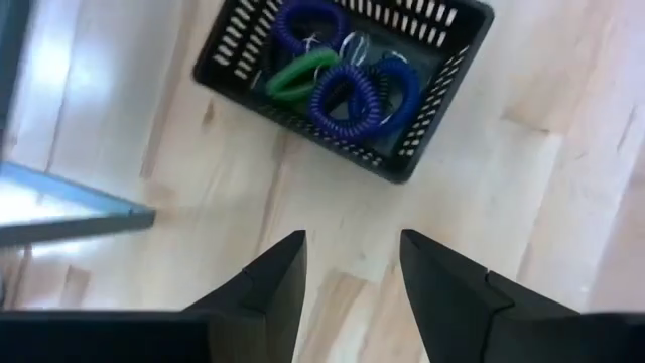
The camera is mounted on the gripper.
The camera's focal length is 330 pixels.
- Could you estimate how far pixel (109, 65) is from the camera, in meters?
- 0.279 m
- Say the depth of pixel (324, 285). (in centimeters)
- 24.9 cm
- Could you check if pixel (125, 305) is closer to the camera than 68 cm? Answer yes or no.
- yes
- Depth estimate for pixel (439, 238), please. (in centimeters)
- 23.4 cm
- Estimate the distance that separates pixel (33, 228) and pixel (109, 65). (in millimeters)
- 167 mm
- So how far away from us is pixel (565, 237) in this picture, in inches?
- 8.6 in
